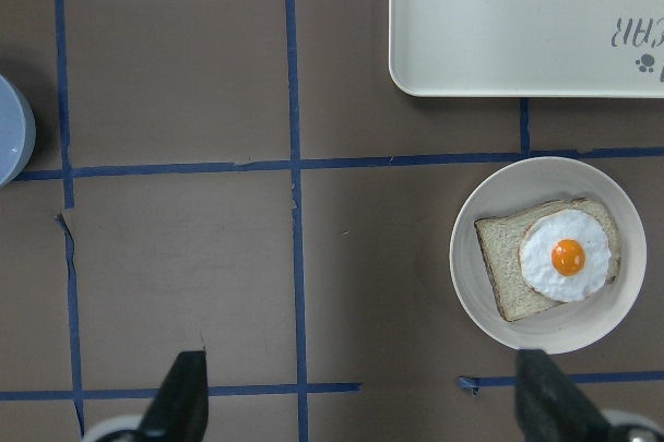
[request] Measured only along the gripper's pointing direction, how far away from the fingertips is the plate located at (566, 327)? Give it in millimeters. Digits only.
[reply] 348
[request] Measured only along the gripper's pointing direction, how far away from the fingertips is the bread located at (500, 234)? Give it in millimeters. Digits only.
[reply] 348
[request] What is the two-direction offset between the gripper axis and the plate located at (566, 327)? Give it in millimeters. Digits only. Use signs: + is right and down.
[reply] [240, 132]
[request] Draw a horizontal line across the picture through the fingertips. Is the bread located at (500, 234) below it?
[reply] no
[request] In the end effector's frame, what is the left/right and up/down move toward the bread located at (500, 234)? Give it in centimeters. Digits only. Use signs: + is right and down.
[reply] [16.9, 3.4]
